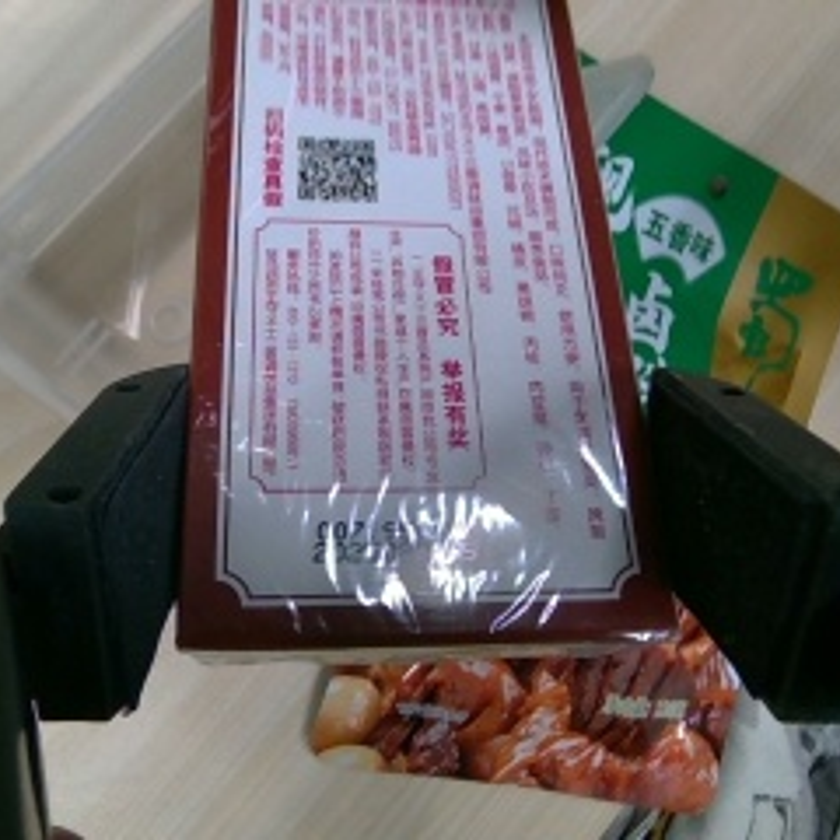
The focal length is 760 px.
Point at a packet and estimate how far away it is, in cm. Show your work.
Location: (414, 460)
Edges: (194, 330), (624, 330)
Size in the image = 624 - 194 = 430 px
Actual size ~ 5.3 cm
Depth = focal length * actual size / size in the image = 760 * 5.3 / 430 = 9.4 cm
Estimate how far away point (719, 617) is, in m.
0.079
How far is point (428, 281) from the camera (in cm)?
9.5
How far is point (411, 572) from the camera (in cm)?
8.2
